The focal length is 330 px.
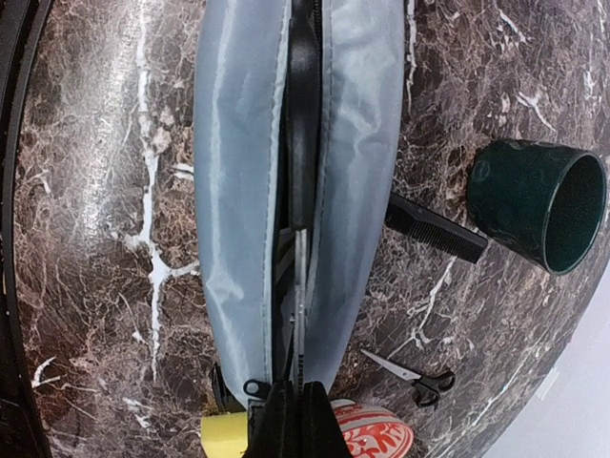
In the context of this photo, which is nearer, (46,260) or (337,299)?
(337,299)

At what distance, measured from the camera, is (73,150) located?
0.161m

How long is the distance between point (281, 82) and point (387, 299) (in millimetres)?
201

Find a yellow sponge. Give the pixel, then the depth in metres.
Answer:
(221, 434), 0.232 metres

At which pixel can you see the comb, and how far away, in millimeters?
(438, 230), 235 millimeters

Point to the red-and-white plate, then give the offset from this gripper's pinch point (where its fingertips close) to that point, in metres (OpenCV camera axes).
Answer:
(376, 440), offset (0.080, 0.157, 0.178)

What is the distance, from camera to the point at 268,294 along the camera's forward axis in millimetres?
122

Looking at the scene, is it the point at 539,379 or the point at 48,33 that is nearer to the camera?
the point at 48,33

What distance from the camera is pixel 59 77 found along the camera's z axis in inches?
5.69

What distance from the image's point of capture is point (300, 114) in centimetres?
8.8

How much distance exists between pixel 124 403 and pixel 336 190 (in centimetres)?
25.9

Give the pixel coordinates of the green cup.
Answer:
[515,191]

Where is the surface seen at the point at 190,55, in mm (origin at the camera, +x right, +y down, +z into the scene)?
(-60, -98, 161)

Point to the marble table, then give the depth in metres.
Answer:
[96,239], 0.182 metres

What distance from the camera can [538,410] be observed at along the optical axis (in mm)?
418

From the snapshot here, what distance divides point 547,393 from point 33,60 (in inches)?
30.73

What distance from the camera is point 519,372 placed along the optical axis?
362 mm

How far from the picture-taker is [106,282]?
19.3 cm

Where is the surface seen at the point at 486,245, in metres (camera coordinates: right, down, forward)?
(0.167, 0.014, 0.253)

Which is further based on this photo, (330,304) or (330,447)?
(330,304)

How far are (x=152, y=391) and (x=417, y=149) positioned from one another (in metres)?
0.279

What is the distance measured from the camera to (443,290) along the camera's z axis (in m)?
0.261
